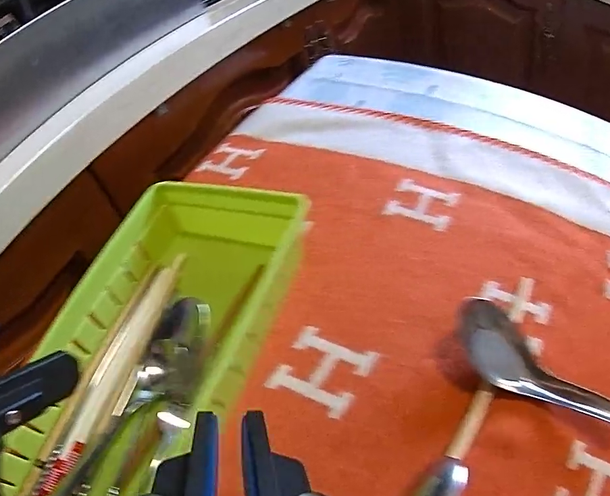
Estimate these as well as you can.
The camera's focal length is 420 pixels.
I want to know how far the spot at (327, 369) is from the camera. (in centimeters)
22.3 centimeters
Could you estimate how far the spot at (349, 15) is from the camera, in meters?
0.638 meters
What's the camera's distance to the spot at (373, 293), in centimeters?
25.3 centimeters
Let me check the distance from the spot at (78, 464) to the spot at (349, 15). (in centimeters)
72.9 centimeters
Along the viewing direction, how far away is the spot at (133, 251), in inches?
10.5 inches
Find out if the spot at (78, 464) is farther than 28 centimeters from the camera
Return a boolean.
false
